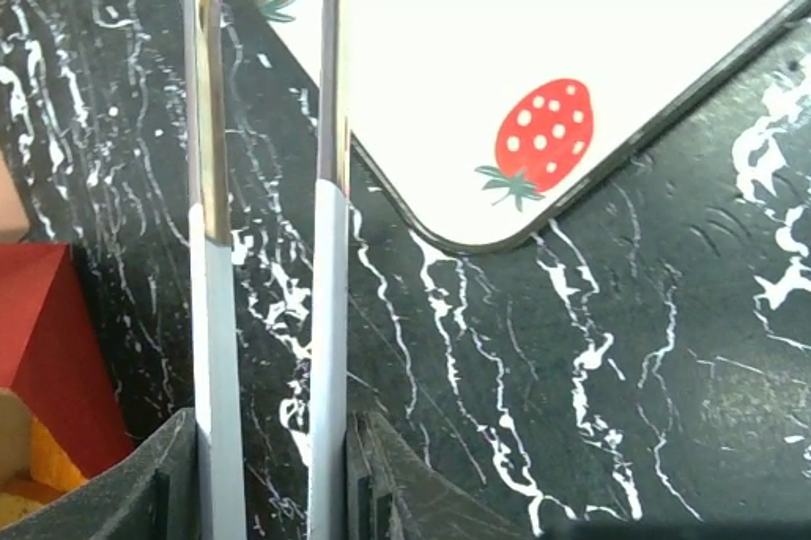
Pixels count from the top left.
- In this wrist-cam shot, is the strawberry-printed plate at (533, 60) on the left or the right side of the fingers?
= right
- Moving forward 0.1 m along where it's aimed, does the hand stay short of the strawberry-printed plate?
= yes
